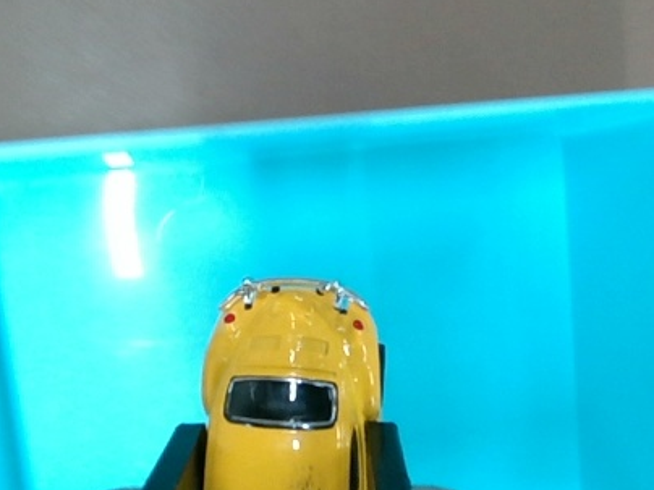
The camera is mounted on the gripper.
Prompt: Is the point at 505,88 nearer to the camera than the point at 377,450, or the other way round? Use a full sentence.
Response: Of the point at 377,450 and the point at 505,88, the lower depth value goes to the point at 377,450.

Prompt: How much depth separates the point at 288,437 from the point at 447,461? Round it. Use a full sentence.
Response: Subtracting the depth of the point at 288,437 from that of the point at 447,461 gives 8in.

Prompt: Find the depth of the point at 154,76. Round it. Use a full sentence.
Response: The point at 154,76 appears at a camera distance of 12in.

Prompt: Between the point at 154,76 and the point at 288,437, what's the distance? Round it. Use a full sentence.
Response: Going straight from the point at 154,76 to the point at 288,437 covers 8in.

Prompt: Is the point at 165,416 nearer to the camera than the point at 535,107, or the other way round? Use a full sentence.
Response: Of the two, the point at 535,107 and the point at 165,416, the one nearest the camera is the point at 535,107.

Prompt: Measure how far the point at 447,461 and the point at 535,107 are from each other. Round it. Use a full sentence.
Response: The Euclidean distance from the point at 447,461 to the point at 535,107 measures 8in.

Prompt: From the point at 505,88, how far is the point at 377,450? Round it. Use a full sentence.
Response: The segment joining the point at 505,88 and the point at 377,450 has a length of 9in.

